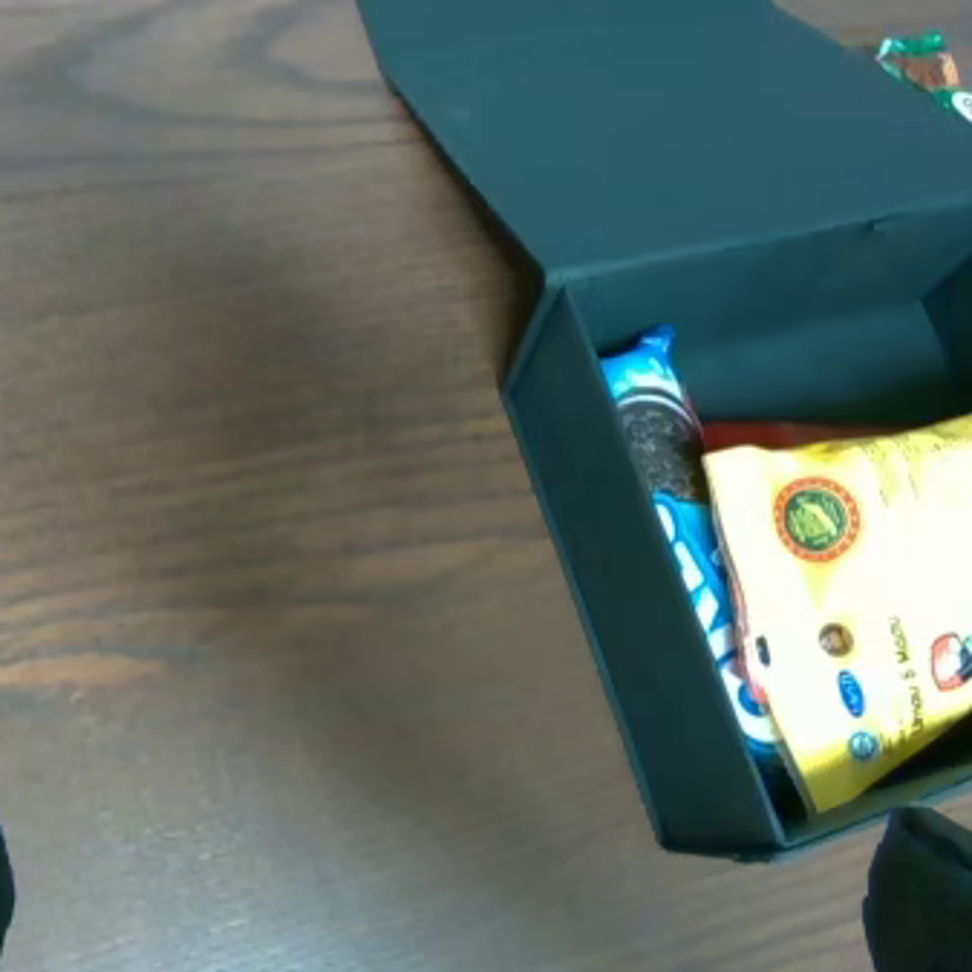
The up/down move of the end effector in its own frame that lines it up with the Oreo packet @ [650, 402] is 1.3 in down.
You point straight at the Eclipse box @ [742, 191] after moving 4.3 in to the right and 1.2 in up.
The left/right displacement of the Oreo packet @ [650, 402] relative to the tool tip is 3.0 in to the right.
